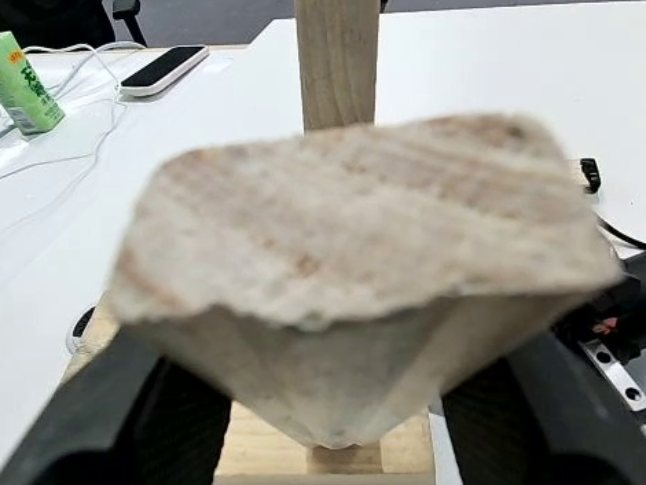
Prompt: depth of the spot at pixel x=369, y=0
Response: 10.1 cm, roughly.

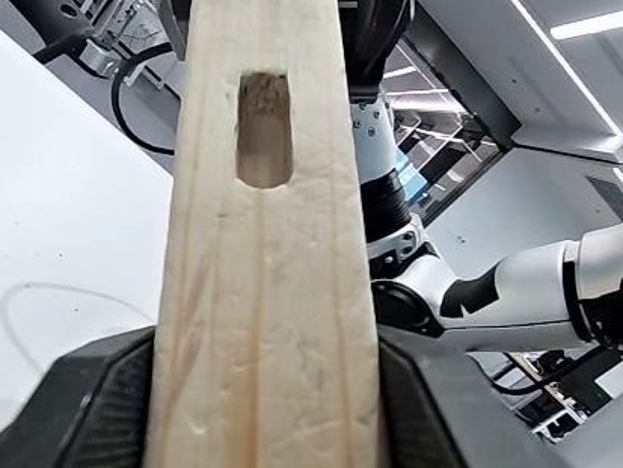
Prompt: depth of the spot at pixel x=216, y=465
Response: 6.5 cm, roughly.

